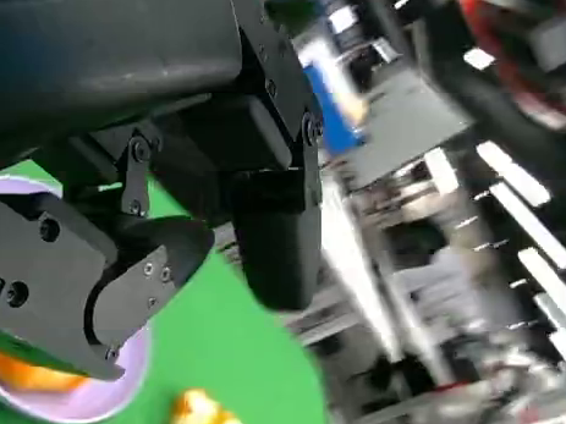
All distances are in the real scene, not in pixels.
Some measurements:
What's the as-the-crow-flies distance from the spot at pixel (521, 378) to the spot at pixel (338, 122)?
Looks like 151.6 cm.
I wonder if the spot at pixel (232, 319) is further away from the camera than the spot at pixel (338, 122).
No
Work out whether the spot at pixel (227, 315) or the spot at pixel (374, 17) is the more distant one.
That would be the spot at pixel (374, 17).
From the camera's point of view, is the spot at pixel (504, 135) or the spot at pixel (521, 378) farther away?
The spot at pixel (504, 135) is more distant.
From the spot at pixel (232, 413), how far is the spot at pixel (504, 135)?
I get 540.5 cm.
